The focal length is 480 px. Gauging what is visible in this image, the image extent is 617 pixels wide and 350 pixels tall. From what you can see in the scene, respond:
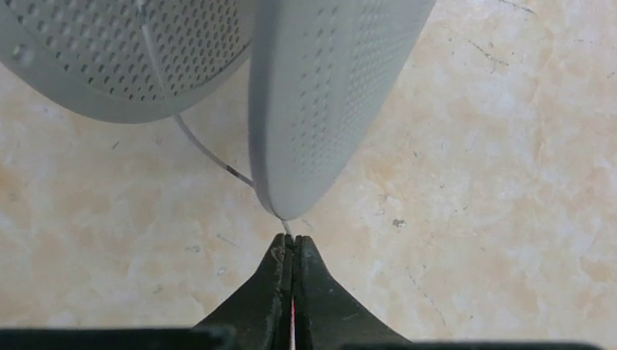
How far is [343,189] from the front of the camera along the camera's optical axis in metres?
0.332

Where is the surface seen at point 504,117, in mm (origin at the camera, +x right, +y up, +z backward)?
(136, 39, -334)

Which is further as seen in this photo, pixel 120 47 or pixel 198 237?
pixel 198 237

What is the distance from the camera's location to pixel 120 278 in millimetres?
330

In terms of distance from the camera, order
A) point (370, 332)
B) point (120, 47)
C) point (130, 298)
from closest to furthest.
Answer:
point (370, 332) → point (120, 47) → point (130, 298)

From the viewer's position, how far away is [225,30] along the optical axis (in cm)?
17.2

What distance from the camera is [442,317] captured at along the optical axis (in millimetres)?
333

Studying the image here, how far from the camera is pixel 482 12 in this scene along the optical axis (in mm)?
334

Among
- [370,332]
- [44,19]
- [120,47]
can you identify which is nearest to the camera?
[370,332]

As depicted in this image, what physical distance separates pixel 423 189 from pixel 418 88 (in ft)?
0.231

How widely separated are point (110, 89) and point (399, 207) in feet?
0.789

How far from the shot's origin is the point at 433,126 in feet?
1.094

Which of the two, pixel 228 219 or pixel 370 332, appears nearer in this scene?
pixel 370 332

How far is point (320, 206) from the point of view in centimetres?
33.2

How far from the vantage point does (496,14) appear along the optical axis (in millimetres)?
334

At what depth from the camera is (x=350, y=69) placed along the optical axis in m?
0.108

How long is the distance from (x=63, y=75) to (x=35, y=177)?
260 millimetres

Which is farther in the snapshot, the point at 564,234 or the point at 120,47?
the point at 564,234

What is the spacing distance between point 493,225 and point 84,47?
0.295m

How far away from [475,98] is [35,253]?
1.083 feet

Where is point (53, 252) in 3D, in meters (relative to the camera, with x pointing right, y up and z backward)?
(-0.183, -0.056, -0.330)

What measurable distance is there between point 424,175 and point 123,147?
21.3 centimetres

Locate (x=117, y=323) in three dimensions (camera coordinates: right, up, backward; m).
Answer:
(-0.136, -0.106, -0.330)
